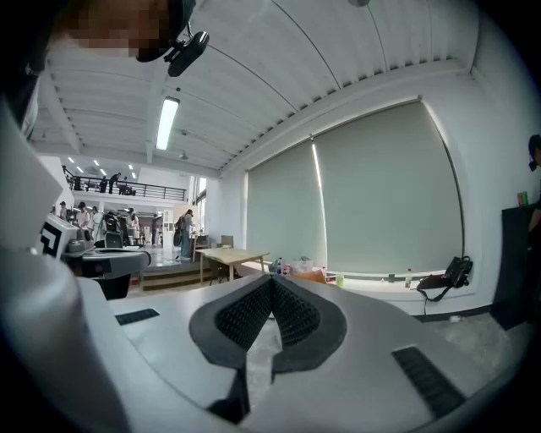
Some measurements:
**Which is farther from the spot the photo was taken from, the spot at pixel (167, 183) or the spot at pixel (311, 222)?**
the spot at pixel (167, 183)

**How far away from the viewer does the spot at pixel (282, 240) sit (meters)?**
2.21 metres

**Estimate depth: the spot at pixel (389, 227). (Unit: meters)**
1.12 metres

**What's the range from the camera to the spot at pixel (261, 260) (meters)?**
2.05 metres

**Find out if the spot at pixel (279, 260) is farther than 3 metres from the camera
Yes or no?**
no

